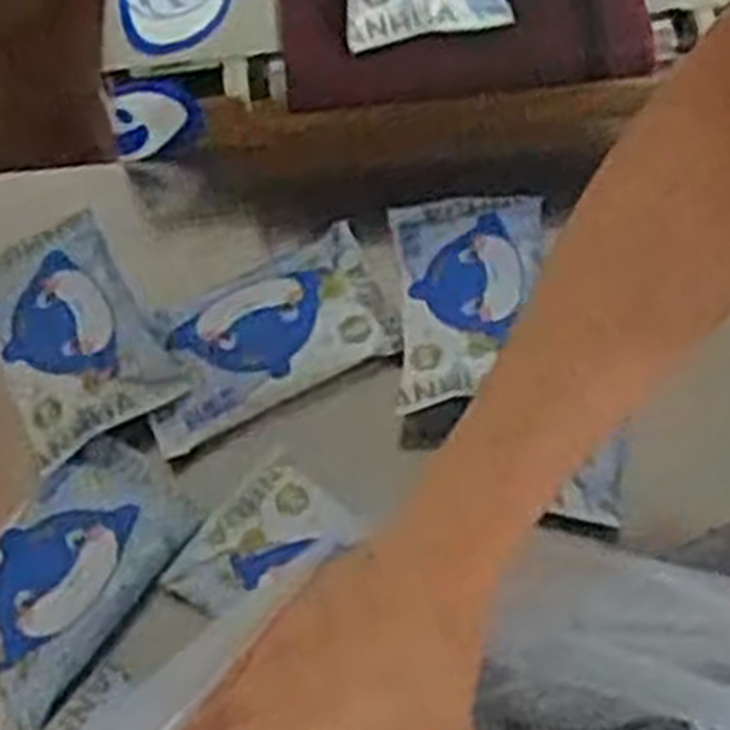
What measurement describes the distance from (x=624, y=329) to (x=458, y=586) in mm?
111

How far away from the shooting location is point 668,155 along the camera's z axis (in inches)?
17.10

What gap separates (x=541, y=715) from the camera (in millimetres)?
561

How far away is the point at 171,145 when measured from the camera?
783 mm

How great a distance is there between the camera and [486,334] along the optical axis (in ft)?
2.193

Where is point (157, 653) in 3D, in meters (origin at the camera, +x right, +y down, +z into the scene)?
(-0.098, 0.135, 0.642)

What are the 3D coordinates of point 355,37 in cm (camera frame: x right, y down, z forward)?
(-0.5, -17.6, 69.7)

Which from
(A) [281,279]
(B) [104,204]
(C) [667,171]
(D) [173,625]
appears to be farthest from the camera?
(B) [104,204]

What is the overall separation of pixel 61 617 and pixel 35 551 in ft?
0.120

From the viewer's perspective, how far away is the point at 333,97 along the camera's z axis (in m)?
0.724

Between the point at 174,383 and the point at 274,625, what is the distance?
22.3 cm

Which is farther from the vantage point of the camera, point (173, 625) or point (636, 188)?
point (173, 625)

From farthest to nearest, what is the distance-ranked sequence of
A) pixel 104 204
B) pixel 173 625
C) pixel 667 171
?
1. pixel 104 204
2. pixel 173 625
3. pixel 667 171

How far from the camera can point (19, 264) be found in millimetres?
733

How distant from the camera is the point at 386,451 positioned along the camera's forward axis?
70.1cm

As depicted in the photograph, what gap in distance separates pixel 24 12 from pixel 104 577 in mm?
881

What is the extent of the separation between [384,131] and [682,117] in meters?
0.347

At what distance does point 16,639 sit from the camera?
0.628 metres

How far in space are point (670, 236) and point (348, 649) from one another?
0.188 metres

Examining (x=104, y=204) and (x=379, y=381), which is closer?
(x=379, y=381)

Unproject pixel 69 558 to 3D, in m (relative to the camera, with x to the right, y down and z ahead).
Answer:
(-0.141, 0.092, 0.648)

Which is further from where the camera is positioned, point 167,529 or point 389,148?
point 389,148

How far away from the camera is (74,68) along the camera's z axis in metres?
1.437
